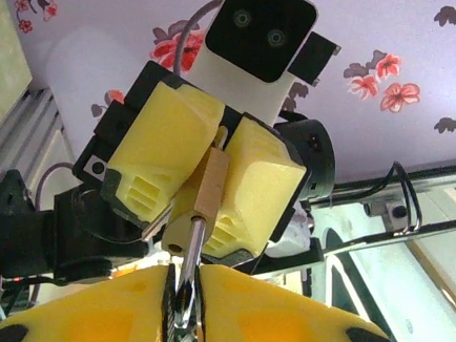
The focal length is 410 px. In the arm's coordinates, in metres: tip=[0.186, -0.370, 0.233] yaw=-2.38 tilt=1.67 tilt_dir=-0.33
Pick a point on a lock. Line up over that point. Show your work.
Lock: at (209, 183)
Going straight down, the gripper lands at: (185, 258)
Error right in the image ≈ -0.013 m (measured in the arm's xy plane; from this camera angle, the point appears right of the landing spot)
Error up in the image ≈ 0.020 m
Image right, in the arm's axes = (cos(yaw), sin(yaw)) = (cos(-2.38), sin(-2.38)) = (-0.724, -0.690)
Image up, in the arm's axes = (-sin(yaw), cos(yaw)) = (0.690, -0.724)
Move = error right × image right + error up × image up = -0.013 × (-0.724, -0.690) + 0.020 × (0.690, -0.724) = (0.023, -0.006) m
Target = tip + move = (0.186, -0.370) + (0.023, -0.006) = (0.209, -0.376) m
Distance to move = √(0.023² + (-0.006)²) = 0.024 m
Lined up before moving (within 0.02 m)? 0.024 ≥ 0.02, so no
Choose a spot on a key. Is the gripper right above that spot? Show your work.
Key: at (188, 265)
Going straight down, the gripper lands at: (185, 258)
Error right in the image ≈ 0.002 m
Error up in the image ≈ -0.001 m
Image right, in the arm's axes = (cos(yaw), sin(yaw)) = (cos(-2.38), sin(-2.38)) = (-0.724, -0.690)
Image up, in the arm's axes = (-sin(yaw), cos(yaw)) = (0.690, -0.724)
Move = error right × image right + error up × image up = 0.002 × (-0.724, -0.690) + (-0.001) × (0.690, -0.724) = (-0.002, -0.001) m
Target = tip + move = (0.186, -0.370) + (-0.002, -0.001) = (0.184, -0.371) m
Distance to move = √((-0.002)² + (-0.001)²) = 0.002 m
Lined up (within 0.02 m)? 0.002 < 0.02, so yes
